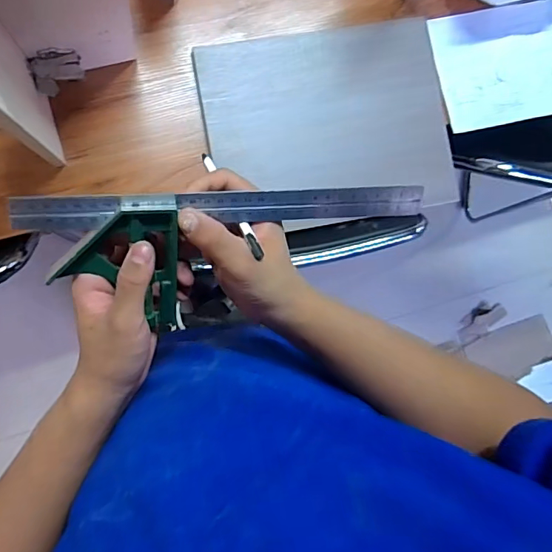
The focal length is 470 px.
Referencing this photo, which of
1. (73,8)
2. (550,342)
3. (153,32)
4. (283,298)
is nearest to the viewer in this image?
(283,298)

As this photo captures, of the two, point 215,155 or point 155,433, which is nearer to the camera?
point 155,433

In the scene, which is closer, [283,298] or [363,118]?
[283,298]

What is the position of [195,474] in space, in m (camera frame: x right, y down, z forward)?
(-0.049, 0.115, 0.288)

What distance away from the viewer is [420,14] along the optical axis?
84.5 cm

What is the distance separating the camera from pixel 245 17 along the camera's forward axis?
767mm

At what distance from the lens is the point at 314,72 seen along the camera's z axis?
779 millimetres

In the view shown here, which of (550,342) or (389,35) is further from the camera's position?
(550,342)

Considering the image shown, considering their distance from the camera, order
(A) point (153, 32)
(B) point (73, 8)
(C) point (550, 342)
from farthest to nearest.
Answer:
(C) point (550, 342) > (A) point (153, 32) > (B) point (73, 8)

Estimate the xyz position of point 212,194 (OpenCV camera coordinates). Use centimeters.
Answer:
(-4.6, -5.9, 33.3)

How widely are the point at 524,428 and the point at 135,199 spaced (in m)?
0.302

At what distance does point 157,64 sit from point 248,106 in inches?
6.64

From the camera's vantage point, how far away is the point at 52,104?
701mm

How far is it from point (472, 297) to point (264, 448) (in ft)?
5.261

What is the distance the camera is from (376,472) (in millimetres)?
258

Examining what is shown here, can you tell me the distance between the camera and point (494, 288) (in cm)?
167.5

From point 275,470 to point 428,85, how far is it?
0.755 metres

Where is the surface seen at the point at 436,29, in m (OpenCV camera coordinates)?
(0.277, -0.434, 0.831)

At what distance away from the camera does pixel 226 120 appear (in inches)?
29.87

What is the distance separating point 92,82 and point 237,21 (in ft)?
0.873

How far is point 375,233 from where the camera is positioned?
0.819 meters

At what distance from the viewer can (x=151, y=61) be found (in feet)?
2.433

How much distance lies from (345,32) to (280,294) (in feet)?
2.029
